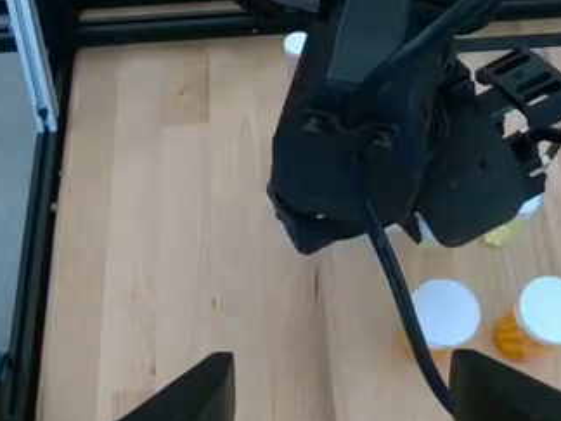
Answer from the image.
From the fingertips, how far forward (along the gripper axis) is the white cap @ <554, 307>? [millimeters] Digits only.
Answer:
231
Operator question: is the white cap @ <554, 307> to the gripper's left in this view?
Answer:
no
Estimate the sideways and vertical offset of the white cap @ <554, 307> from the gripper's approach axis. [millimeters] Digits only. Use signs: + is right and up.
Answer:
156, -85
